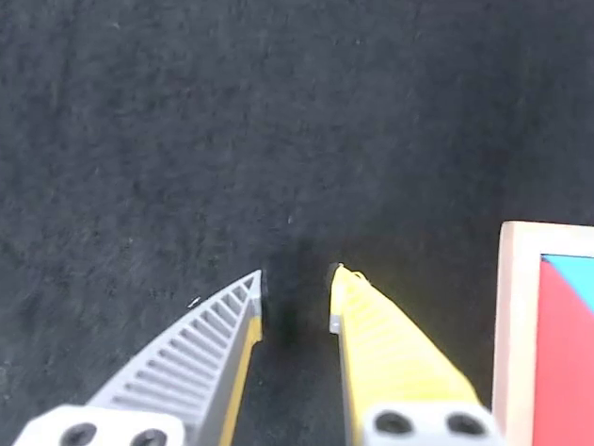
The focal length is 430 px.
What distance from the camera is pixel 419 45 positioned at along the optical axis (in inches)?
5.88

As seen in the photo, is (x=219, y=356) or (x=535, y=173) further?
(x=535, y=173)

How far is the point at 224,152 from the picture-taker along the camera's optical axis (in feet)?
0.464

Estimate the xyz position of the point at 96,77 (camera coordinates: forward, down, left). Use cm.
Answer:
(13.7, -4.7, 6.5)

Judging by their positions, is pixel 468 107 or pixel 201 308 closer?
pixel 201 308

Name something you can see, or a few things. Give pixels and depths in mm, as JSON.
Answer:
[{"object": "square wooden tray", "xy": [517, 320], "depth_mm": 142}]

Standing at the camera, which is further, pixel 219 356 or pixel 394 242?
pixel 394 242

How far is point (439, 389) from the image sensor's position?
82 mm

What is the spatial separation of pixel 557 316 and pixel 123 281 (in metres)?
0.142

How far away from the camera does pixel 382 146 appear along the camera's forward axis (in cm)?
14.7

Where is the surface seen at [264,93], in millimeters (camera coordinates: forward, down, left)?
(143, -43, 11)

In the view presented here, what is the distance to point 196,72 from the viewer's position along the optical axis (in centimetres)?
14.1

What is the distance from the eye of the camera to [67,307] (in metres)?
0.136

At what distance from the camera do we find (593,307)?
144mm

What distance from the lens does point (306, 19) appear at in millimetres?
145

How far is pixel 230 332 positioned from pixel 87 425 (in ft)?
0.123

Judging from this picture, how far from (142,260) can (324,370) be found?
0.070m
